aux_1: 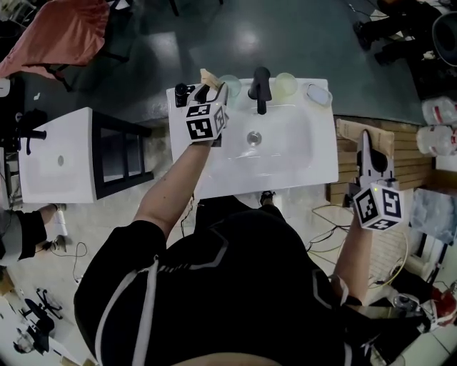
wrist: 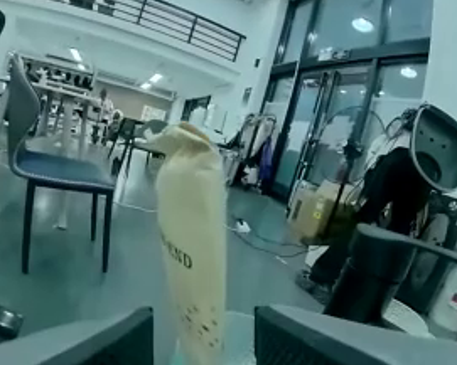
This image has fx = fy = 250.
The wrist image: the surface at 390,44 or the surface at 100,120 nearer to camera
surface at 390,44
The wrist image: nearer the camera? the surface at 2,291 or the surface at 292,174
surface at 2,291
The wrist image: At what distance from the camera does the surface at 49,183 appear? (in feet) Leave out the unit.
2.5
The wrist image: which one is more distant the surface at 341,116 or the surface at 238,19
surface at 238,19
